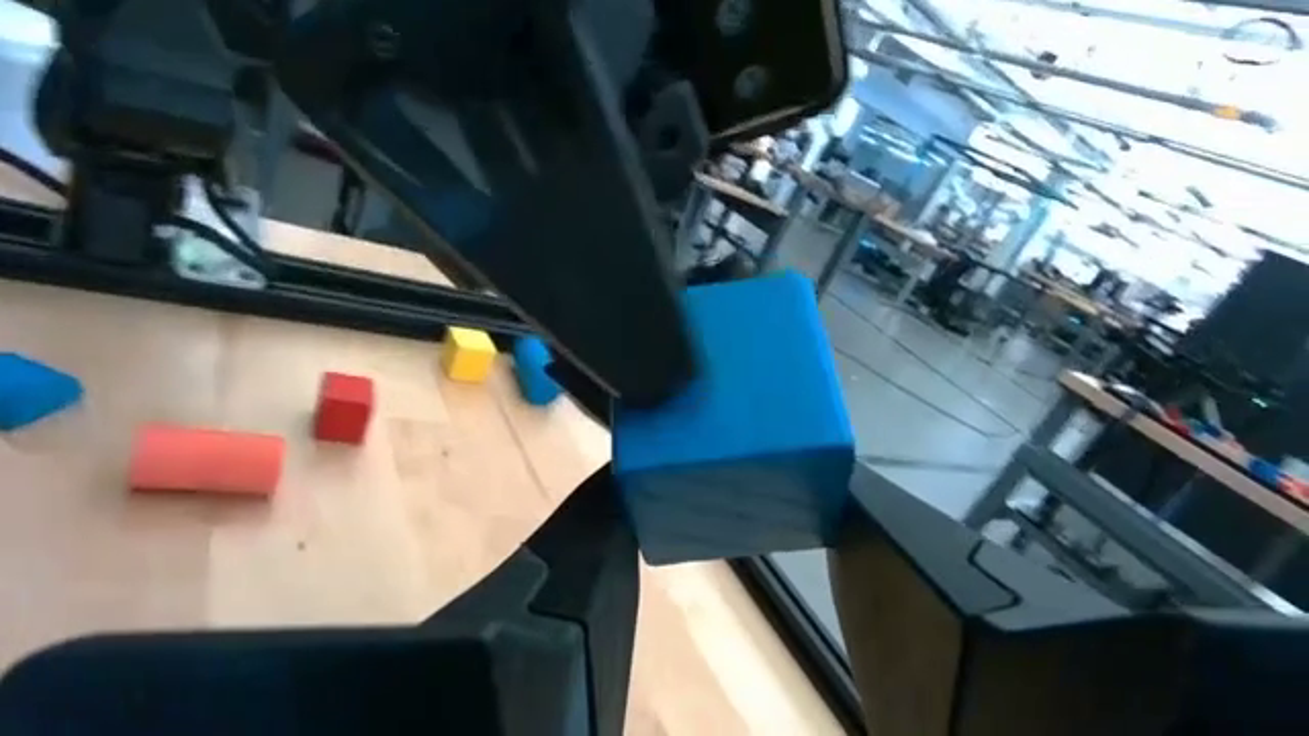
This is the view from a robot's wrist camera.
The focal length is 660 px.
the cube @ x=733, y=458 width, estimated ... 0.030 m
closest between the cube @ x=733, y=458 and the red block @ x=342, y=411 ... the cube
